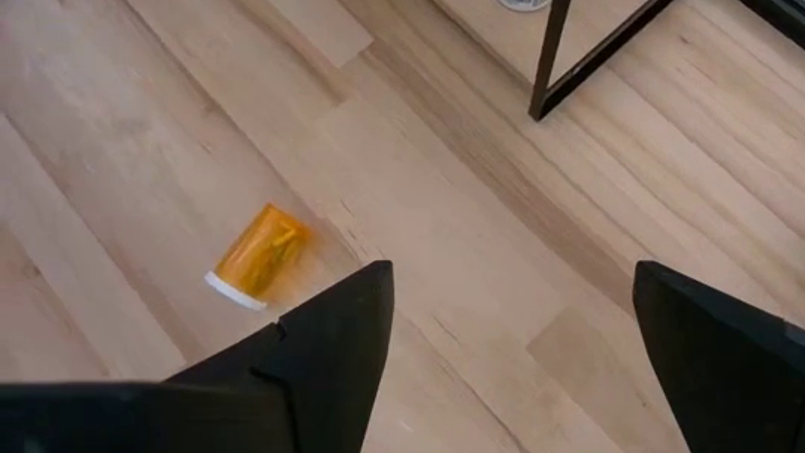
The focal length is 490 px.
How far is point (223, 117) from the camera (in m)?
0.406
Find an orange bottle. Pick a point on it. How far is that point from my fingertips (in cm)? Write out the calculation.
Where the fingertips would meet: pixel (521, 279), depth ~ 10.9 cm
Orange bottle: pixel (257, 256), depth ~ 33.8 cm
Forward = object depth - fingertip depth = 33.8 - 10.9 = 22.9 cm
Right of the fingertips ~ -16.2 cm
Down from the fingertips ~ 2.3 cm
Total distance = sqrt(forward**2 + right**2 + down**2) = sqrt(22.9**2 + (-16.2)**2 + 2.3**2) = 28.1 cm
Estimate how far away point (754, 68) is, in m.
0.405
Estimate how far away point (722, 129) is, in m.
0.392
